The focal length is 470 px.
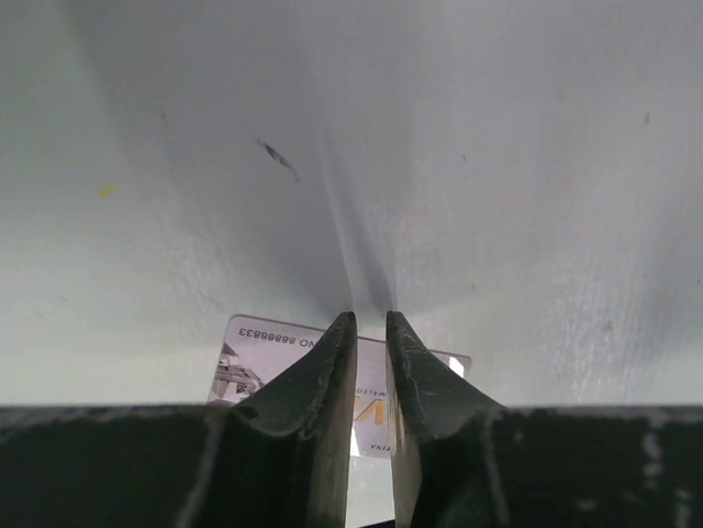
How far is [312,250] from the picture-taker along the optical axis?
0.453ft

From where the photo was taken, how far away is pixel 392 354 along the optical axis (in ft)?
0.362

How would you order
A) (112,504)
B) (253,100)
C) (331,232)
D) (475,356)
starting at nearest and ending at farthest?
(112,504) → (253,100) → (331,232) → (475,356)

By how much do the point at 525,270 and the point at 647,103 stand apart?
0.194ft

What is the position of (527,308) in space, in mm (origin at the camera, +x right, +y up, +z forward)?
(61, -15, 160)

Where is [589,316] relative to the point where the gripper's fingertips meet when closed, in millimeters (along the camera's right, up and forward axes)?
(81, -1, 17)

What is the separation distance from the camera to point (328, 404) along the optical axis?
0.079 m

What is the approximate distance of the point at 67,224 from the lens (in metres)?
0.125

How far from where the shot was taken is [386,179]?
0.429ft

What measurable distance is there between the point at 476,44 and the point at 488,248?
0.194 feet

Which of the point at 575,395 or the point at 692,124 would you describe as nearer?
the point at 692,124

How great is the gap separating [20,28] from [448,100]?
0.321 ft

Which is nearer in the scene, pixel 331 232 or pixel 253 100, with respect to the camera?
pixel 253 100

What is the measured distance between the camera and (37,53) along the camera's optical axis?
106 mm

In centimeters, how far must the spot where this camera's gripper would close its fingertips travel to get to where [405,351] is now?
4.3

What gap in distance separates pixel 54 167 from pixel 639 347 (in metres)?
0.202

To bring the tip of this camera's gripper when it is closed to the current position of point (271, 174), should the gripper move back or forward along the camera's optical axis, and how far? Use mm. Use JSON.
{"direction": "back", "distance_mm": 24}

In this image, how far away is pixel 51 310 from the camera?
0.136 m

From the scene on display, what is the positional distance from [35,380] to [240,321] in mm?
64

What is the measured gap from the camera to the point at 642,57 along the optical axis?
4.84 inches

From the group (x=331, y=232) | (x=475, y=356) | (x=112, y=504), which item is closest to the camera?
(x=112, y=504)

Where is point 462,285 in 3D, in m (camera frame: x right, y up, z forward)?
(0.036, -0.007, 0.152)

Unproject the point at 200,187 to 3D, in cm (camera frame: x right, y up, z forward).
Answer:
(-3.9, 2.0, 12.5)

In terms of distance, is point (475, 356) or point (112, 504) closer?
point (112, 504)

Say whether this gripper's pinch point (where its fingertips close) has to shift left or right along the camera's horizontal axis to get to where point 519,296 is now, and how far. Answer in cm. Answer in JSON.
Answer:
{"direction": "right", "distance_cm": 5.1}

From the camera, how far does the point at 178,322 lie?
5.67 inches

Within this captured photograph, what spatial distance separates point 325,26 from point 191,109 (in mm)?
37
